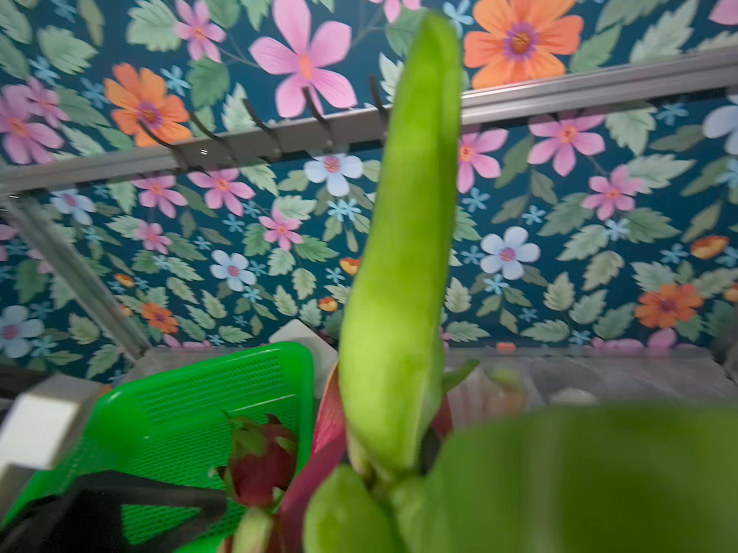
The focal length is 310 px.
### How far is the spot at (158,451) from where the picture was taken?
Estimated at 55.2 centimetres.

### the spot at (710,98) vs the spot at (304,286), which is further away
The spot at (304,286), it's more distant.

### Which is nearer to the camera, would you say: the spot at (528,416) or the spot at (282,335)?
It's the spot at (528,416).

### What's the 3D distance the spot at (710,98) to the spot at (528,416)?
~44.0 centimetres

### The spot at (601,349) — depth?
Close to 51.4 centimetres.

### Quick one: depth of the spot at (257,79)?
Estimated at 40.7 centimetres.

